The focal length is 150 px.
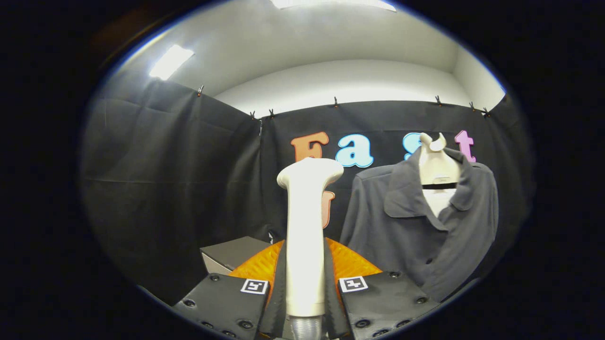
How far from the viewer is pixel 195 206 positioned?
2.168 feet

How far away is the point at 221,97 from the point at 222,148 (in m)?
1.95

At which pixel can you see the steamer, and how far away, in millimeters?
[305,236], 115 millimeters

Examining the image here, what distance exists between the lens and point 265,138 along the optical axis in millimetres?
1248

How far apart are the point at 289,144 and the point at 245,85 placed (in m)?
1.60

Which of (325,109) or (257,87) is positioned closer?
(325,109)

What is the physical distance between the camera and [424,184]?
0.26 m

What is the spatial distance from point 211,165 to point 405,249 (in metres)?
0.97

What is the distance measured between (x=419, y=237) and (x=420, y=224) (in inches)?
1.34

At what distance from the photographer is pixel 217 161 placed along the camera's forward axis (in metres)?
0.83

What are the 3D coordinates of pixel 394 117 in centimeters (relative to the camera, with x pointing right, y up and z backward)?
(58.6, 44.5, -83.8)

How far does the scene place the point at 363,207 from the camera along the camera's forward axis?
0.29 meters

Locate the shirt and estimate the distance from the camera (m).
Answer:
(425, 222), 0.227 m

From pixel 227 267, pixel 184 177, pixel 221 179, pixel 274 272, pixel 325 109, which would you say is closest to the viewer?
pixel 274 272

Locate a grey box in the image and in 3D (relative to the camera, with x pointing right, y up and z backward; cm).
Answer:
(231, 252), at (-30.4, -36.1, -50.7)

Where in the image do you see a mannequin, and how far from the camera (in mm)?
[437, 165], 256 mm

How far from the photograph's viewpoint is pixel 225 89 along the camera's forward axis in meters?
1.92

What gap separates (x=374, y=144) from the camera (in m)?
0.89

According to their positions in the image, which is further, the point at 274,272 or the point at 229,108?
the point at 229,108

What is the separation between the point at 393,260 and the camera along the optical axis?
0.24m

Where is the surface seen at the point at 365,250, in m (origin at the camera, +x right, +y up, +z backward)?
(0.119, -0.171, -0.262)
